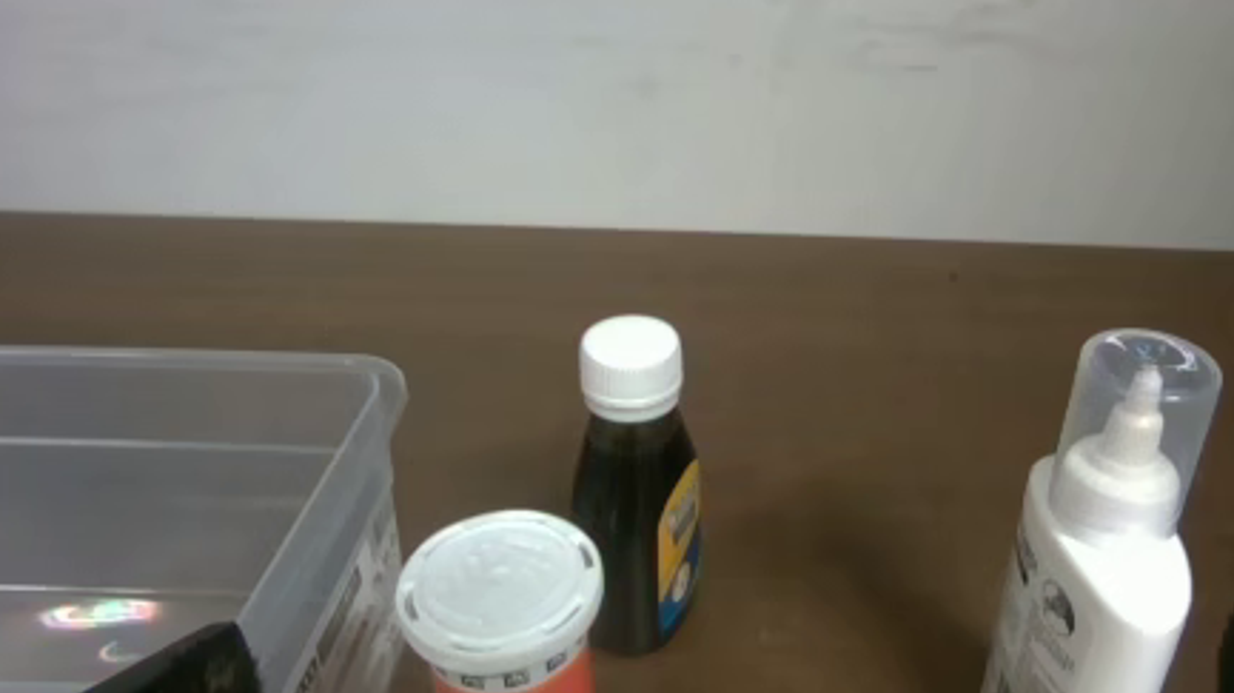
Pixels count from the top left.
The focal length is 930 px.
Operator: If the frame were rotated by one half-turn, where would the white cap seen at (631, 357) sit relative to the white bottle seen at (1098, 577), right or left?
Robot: right
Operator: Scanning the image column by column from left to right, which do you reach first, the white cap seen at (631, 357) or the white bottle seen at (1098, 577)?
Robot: the white cap
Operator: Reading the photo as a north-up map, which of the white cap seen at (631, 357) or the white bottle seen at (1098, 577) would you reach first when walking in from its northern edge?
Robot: the white cap
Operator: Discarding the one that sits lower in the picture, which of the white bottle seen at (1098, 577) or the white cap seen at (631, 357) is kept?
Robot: the white cap
